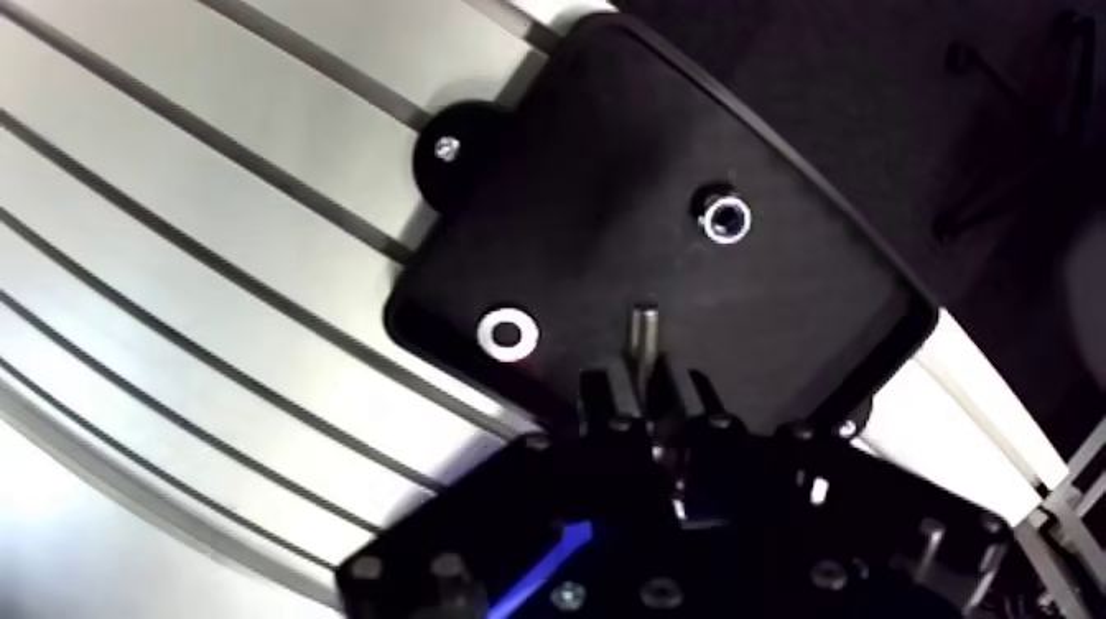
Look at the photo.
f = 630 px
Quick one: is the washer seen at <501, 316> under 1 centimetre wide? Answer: No
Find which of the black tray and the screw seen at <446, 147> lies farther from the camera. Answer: The black tray sits farther back.
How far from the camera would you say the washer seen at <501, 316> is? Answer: 25.0 centimetres from the camera.
